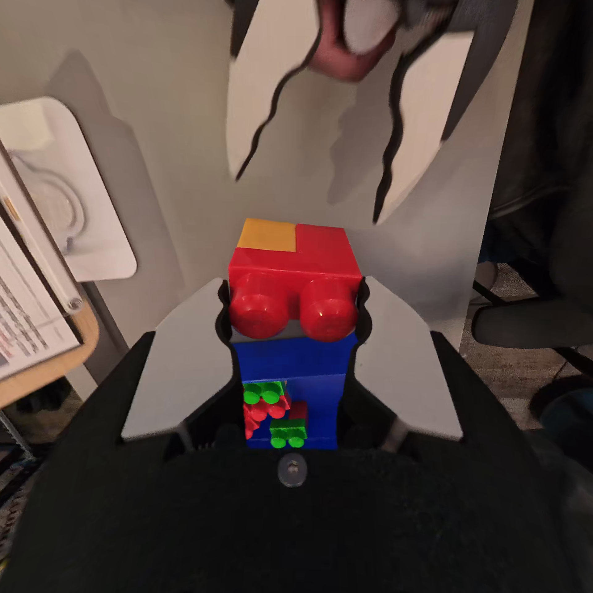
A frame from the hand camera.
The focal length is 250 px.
Which one is closer to the lens, the blue bin at (321, 356) or the surface at (123, 450), in this image? the surface at (123, 450)
Pick the nearer of the office chair at (529, 304) and the surface at (590, 478). the surface at (590, 478)
Camera distance of the surface at (291, 267)? 11.7 cm
Would you say the surface at (376, 393) lies more than 10 cm from where the camera is? Write 1 for yes and 0 for no. 0
Estimate the true distance between the surface at (291, 267) and the blue bin at (321, 356). 25.8 cm
What is the distance between the camera and the surface at (159, 282)? 39.4 cm
